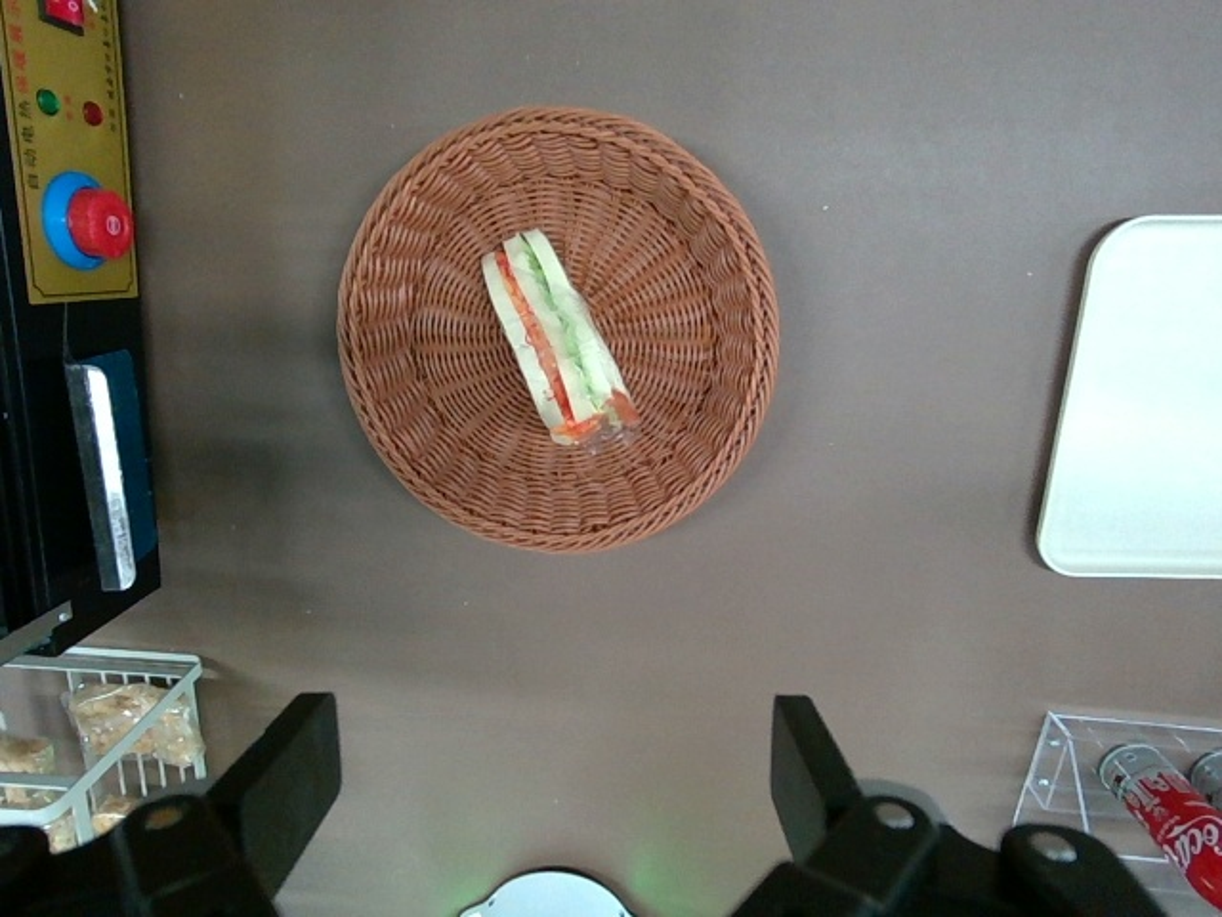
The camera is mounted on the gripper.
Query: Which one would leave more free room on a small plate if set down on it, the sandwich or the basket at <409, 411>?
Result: The sandwich
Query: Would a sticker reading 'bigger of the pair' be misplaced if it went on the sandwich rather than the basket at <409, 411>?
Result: Yes
